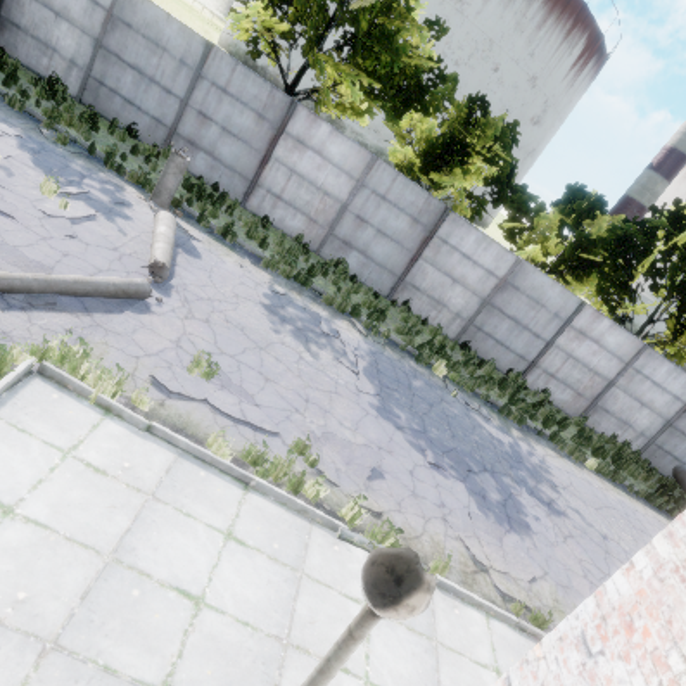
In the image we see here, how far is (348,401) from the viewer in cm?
1120

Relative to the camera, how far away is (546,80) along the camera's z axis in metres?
78.1

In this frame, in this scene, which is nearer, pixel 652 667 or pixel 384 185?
pixel 652 667

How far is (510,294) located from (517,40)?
2664 inches

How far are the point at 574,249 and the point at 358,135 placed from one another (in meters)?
61.2

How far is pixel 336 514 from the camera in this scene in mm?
7849

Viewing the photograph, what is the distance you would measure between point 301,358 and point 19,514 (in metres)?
6.81

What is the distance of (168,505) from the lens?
21.1 ft

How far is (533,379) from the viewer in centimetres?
2010

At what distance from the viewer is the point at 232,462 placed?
25.2 feet

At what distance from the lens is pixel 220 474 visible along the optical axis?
734 cm

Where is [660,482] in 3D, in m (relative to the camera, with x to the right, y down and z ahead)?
(11.82, 5.21, 19.60)

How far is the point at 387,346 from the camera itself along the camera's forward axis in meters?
15.4

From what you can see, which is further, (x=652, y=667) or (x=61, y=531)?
(x=61, y=531)

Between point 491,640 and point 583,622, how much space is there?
452 centimetres

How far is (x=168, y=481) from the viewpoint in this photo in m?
6.74

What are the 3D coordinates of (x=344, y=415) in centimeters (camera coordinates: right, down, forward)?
(6, 142, 1062)

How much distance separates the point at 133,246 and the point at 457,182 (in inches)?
533

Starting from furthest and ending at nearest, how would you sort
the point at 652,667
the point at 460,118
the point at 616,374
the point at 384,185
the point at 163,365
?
the point at 460,118 → the point at 616,374 → the point at 384,185 → the point at 163,365 → the point at 652,667

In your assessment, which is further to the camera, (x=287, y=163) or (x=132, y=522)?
(x=287, y=163)

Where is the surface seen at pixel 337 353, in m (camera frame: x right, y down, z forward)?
(-0.08, 0.27, 13.01)

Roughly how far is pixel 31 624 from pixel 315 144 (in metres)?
16.0

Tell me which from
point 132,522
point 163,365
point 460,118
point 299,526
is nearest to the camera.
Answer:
point 132,522
